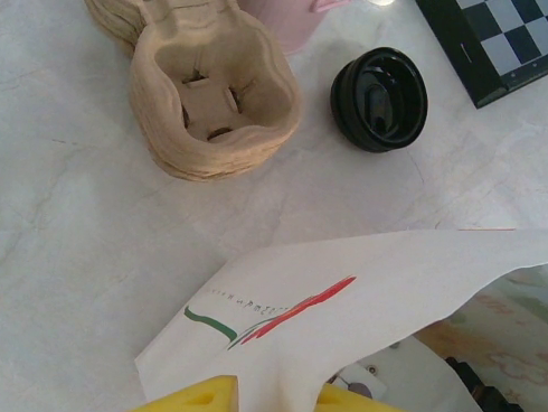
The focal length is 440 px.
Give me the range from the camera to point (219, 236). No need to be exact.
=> 35cm or so.
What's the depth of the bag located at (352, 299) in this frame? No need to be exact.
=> 11cm or so.
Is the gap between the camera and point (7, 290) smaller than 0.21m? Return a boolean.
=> False
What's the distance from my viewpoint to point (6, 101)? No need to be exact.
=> 32cm from the camera.
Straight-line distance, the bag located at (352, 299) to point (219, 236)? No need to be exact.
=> Approximately 25cm.
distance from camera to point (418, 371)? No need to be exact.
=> I'd estimate 22cm.
